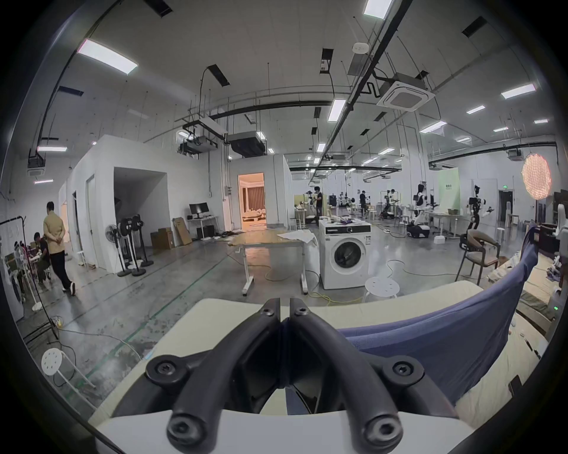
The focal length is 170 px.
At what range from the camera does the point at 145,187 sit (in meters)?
4.23

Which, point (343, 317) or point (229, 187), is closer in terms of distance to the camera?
point (343, 317)

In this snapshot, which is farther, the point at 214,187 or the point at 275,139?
the point at 275,139

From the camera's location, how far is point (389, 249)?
3330 mm

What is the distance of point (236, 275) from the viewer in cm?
259.8

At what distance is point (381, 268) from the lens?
97.16 inches

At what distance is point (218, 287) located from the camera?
87.21 inches

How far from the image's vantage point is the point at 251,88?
14.633 ft

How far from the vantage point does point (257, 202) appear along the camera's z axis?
7230mm

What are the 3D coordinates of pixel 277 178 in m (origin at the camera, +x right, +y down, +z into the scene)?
(-0.283, -2.020, 6.673)

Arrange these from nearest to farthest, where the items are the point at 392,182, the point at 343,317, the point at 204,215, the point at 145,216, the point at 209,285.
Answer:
the point at 343,317
the point at 209,285
the point at 145,216
the point at 204,215
the point at 392,182

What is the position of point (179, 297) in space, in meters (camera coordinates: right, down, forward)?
(-1.430, 0.952, 1.863)

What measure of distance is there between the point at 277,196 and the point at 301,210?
1.13 metres

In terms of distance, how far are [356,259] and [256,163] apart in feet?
19.41

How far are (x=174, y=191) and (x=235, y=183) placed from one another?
106.42 inches

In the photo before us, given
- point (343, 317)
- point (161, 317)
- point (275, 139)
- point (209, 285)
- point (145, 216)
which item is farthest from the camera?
point (275, 139)

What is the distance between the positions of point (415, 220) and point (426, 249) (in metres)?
1.35

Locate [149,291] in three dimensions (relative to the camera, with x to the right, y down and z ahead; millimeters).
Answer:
(-2069, 992, 1895)

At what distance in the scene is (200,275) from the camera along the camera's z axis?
2608mm

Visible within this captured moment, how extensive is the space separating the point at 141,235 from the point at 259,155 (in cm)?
537.9

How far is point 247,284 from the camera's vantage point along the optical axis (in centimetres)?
216.4

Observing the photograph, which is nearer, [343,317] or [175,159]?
[343,317]

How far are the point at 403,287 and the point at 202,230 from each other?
570.3 cm
